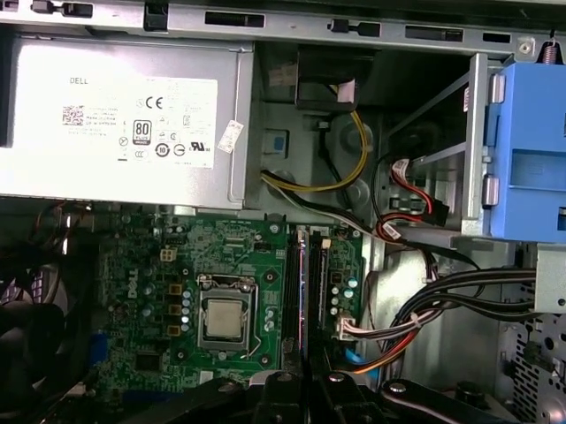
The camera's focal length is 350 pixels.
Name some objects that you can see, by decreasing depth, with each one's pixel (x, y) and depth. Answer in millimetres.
- computer processor: [227, 303]; 305 mm
- green motherboard: [187, 302]; 303 mm
- yellow cable: [361, 164]; 269 mm
- black cable bundle: [435, 295]; 254 mm
- black cooling fan: [32, 335]; 202 mm
- computer processor: [137, 120]; 169 mm

